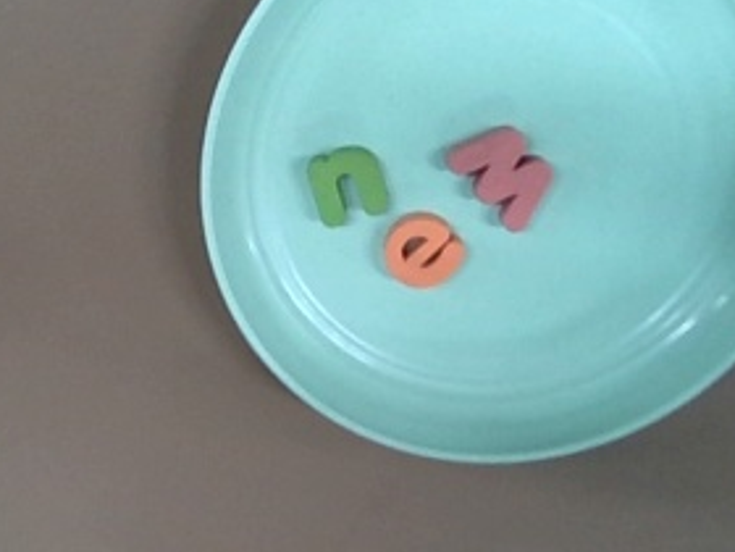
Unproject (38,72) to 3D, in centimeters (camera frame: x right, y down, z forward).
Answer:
(-11.0, -6.8, 33.5)

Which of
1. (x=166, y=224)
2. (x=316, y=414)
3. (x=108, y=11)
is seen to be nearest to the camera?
(x=108, y=11)

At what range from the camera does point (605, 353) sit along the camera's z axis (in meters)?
0.375

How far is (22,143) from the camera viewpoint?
13.49 inches

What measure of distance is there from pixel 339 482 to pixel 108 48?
18.5 cm

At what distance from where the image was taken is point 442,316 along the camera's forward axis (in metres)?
0.371

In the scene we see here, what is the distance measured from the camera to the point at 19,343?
0.370 meters

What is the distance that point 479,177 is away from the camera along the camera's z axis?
34.9 centimetres

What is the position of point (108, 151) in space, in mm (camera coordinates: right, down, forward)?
(-89, -43, 346)

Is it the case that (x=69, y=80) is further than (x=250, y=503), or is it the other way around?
(x=250, y=503)

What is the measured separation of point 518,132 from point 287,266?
8.8 cm

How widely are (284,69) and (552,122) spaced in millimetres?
89

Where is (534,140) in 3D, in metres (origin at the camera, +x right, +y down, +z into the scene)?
(0.054, -0.044, 0.350)

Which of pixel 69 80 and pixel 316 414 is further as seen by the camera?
pixel 316 414

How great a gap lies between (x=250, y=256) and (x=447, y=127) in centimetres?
7.7

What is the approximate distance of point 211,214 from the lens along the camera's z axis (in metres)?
0.327

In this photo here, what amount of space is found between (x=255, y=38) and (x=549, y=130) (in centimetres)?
10.3

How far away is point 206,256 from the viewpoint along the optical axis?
0.362m

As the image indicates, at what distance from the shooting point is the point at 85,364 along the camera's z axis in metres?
0.375

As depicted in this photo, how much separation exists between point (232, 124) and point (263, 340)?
2.95 inches

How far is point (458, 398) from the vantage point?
14.82 inches

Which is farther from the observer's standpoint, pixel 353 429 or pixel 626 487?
pixel 626 487

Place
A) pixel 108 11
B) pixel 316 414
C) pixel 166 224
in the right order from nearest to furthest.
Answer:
pixel 108 11 → pixel 166 224 → pixel 316 414
